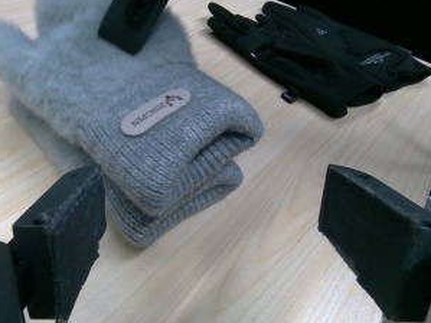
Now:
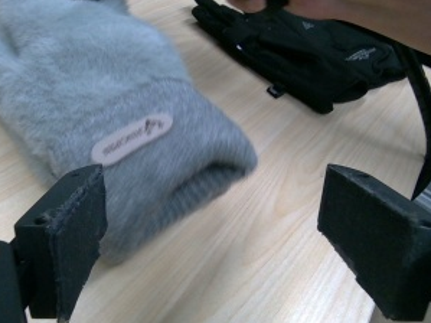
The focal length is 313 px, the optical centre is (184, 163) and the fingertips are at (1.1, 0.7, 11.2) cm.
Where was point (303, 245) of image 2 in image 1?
[317, 243]
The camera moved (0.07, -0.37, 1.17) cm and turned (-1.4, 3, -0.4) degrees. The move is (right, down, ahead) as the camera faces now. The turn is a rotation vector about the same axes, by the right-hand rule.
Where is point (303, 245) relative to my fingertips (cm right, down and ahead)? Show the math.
Match in image 1: (317, 243)
Lens distortion: small
With the camera's turn undone = (317, 243) rotated by (1.4, -3, 0.4) degrees = (297, 234)
Parallax in y = 234 - 245 = -11 px
Pixels from centre = 234 - 163 = 71 px
Depth = (focal length * move down - pixels from centre * move ahead) / parallax = (313 * (-0.37) - 71 * 1.17) / (-11) = (-115.81 - 83.07) / (-11) = -198.88 / (-11) = 18.1 cm
Right of the camera = (x - centre x) * depth / focal length = (303 - 184) * 18.1 / 313 = 6.9 cm
Down from the camera = (y - centre y) * depth / focal length = (245 - 163) * 18.1 / 313 = 4.7 cm
Offset = (right, down, depth) - fingertips = (6.9, 4.7, 18.1) - (1.1, 0.7, 11.2) = (5.8, 4.0, 6.9) cm
Between the fingers? no
